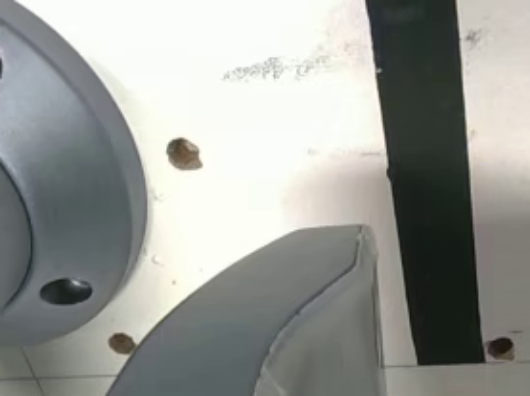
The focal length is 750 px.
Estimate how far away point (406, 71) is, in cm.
17.4
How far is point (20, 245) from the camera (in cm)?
17.9
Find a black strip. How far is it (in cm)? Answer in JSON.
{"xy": [412, 90], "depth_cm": 17.6}
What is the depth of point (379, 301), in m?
0.212
